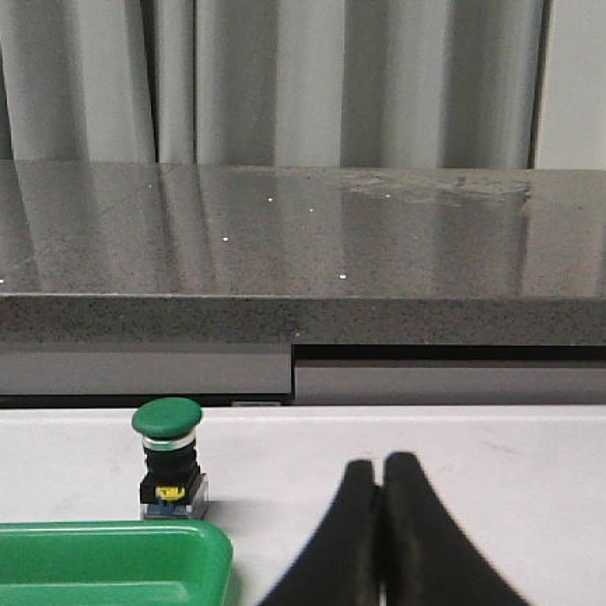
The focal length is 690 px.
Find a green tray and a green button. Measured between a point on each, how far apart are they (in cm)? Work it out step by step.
Green tray: pixel (38, 595), depth ≈ 36.8 cm
Green button: pixel (172, 416), depth ≈ 39.4 cm
Difference across the image ≈ 11.0 cm
Depth difference = 39.4 − 36.8 = 2.6 cm
Total distance = √(difference across the image² + depth difference²) = √(11.0² + 2.6²) = 11.3 cm
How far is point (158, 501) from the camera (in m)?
0.40
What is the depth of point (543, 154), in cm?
110.4
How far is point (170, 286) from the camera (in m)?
0.54
